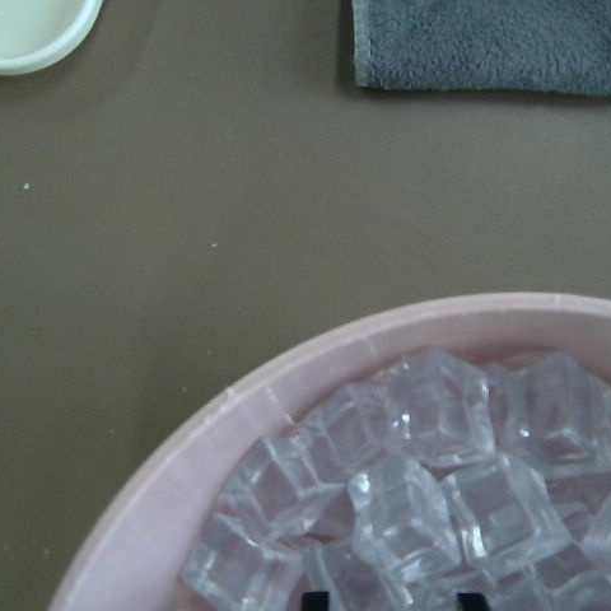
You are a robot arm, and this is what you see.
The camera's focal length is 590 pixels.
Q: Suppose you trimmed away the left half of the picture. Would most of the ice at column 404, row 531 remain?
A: yes
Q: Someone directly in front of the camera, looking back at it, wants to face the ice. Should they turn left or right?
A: left
